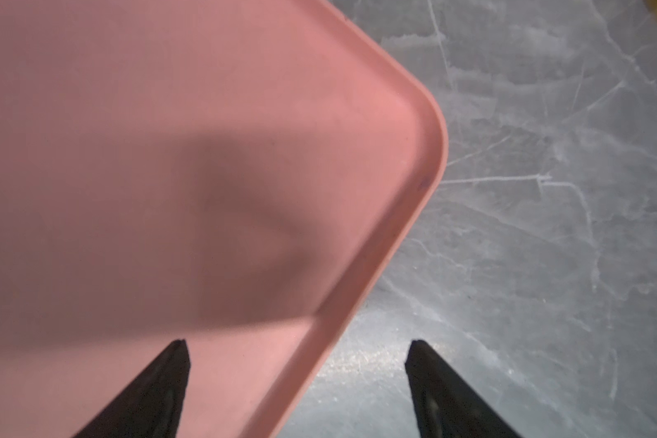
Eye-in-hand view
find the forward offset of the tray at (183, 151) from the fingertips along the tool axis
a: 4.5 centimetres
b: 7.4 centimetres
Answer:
b
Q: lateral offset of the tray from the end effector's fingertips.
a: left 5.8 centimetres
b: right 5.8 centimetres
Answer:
a
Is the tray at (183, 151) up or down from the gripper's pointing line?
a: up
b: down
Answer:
a
